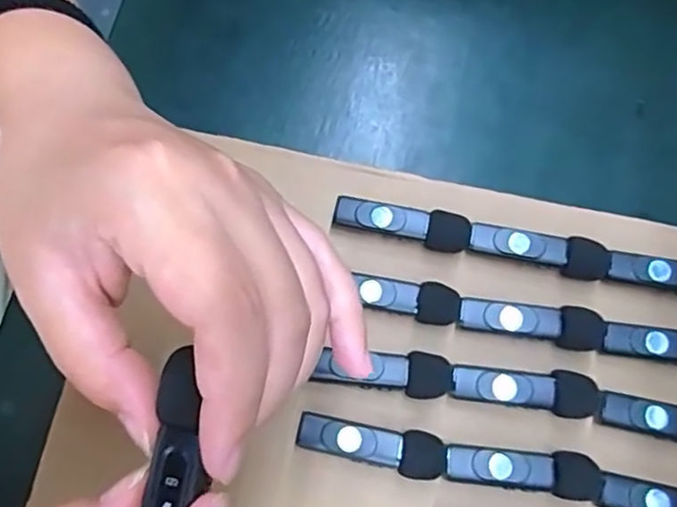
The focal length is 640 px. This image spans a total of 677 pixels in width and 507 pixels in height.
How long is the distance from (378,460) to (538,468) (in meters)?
0.068

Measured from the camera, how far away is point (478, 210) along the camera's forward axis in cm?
32.6

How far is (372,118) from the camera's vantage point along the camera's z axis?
0.361 metres

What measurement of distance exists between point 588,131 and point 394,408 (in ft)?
0.643

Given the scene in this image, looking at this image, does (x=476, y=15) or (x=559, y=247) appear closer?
(x=559, y=247)

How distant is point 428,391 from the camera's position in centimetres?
28.9

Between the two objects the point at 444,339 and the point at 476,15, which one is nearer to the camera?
the point at 444,339

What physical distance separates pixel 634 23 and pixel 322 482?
0.311 metres

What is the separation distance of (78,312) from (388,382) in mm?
155

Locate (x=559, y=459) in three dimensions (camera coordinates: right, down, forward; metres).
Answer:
(0.094, 0.088, 0.284)

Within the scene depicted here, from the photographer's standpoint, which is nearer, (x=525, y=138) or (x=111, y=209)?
(x=111, y=209)

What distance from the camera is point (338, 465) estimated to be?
292 millimetres

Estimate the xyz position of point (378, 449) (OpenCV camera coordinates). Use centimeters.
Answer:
(1.7, 8.3, 27.9)

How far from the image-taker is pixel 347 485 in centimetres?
29.0

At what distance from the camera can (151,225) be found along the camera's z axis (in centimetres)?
15.0

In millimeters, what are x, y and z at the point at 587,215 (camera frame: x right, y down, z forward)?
(125, -20, 326)

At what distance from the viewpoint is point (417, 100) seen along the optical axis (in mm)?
366

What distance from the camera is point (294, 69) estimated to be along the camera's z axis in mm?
367

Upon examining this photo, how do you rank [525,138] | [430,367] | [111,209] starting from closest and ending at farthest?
1. [111,209]
2. [430,367]
3. [525,138]

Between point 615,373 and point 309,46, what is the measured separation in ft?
0.786

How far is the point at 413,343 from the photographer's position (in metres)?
0.297

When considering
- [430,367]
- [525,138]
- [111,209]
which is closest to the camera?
[111,209]

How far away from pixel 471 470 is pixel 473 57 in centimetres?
22.8
